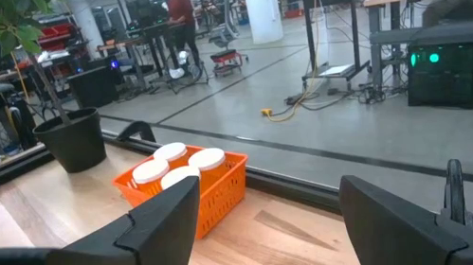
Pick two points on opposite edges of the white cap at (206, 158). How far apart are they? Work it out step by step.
Real size ≈ 4.5 cm
Edge pixels: (188, 162), (224, 156)
Size in the image = √((224 − 188)² + (162 − 156)²) = 36 px
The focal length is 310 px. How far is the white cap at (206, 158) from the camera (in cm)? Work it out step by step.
Distance from the camera = focal length × real size / size in the image = 310 × 4.5 / 36 = 38.8 cm
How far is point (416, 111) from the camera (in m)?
2.332
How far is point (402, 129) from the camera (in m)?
2.145
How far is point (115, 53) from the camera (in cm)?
501.5
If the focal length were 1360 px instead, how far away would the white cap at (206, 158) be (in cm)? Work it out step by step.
Distance from the camera = focal length × real size / size in the image = 1360 × 4.5 / 36 = 170.0 cm
